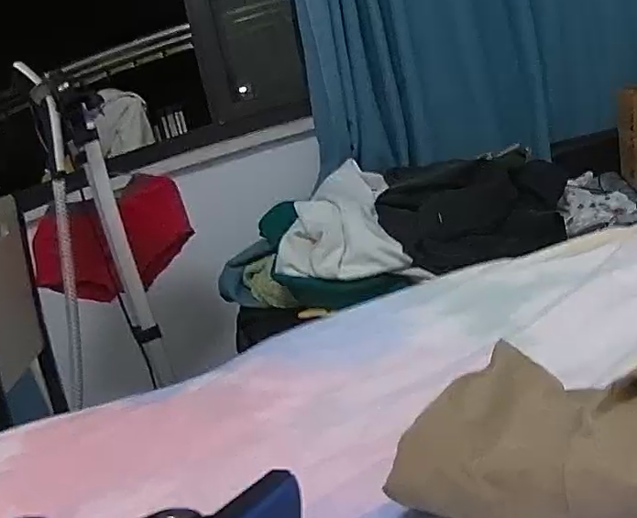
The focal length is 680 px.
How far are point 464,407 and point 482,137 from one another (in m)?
1.543

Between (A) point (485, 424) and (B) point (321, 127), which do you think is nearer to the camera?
(A) point (485, 424)

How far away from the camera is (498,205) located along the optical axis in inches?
56.02

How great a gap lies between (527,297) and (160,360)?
0.888 meters

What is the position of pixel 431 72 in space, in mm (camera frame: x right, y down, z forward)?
(296, -519, 1836)

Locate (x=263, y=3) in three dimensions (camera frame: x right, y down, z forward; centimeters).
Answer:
(-19.4, -77.0, 197.7)

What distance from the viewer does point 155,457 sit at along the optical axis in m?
0.637

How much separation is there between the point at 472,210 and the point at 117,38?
141.6 cm

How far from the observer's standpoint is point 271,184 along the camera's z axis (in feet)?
6.332

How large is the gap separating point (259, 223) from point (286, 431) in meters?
1.209

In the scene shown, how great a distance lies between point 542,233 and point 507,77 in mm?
683

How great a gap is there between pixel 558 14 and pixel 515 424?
1704 millimetres

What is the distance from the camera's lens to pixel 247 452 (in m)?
0.593

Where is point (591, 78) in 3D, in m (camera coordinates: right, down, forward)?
(0.779, -0.550, 1.855)

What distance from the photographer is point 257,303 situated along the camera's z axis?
170.5cm

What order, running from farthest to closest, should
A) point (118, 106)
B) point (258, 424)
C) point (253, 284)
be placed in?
1. point (118, 106)
2. point (253, 284)
3. point (258, 424)

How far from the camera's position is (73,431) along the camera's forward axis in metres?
0.746

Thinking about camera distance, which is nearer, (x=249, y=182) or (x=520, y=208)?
(x=520, y=208)

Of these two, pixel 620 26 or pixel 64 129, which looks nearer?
pixel 64 129

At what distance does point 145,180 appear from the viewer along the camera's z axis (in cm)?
160.1

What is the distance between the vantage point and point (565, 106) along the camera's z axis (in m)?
1.871

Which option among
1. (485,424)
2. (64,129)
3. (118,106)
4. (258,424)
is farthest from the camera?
(118,106)

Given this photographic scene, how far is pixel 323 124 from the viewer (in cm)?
185.9
